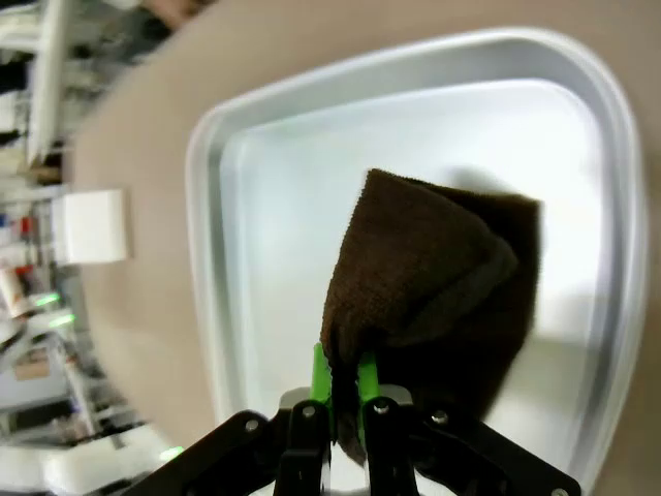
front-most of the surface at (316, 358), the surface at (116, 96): the surface at (316, 358)
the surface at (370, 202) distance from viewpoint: 132 mm
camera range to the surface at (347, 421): 119 mm
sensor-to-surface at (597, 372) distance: 140 mm
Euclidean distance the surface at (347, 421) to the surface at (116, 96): 601 mm
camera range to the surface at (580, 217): 142 mm
